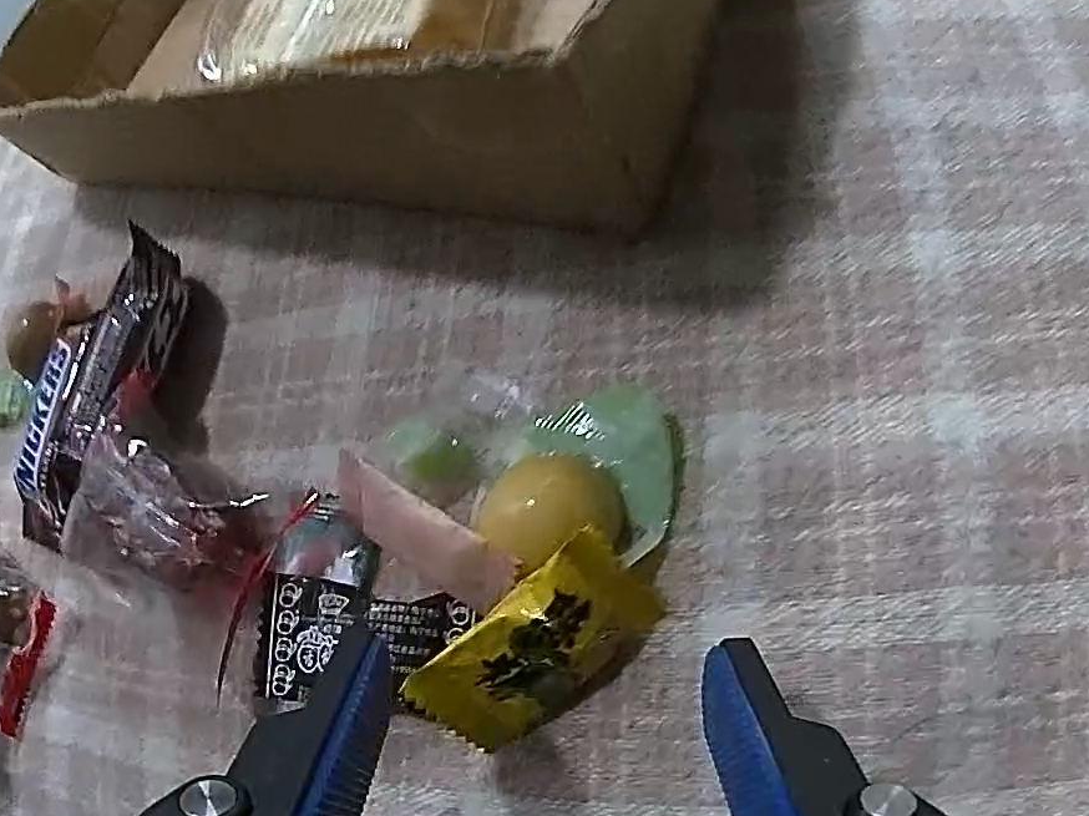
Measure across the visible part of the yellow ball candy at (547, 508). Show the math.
Actual span ≈ 2.9 cm
Opposite edges: (473, 527), (618, 490)
Span in the image = √((618 − 473)² + (527 − 490)²) = 150 px
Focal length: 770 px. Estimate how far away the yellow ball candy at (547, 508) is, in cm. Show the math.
Depth = focal length × actual span / span in the image = 770 × 2.9 / 150 = 14.9 cm
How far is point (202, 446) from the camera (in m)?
0.20
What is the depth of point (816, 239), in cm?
15.9
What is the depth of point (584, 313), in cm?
17.3
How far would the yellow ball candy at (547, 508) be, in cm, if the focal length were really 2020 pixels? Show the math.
Depth = focal length × actual span / span in the image = 2020 × 2.9 / 150 = 39.1 cm
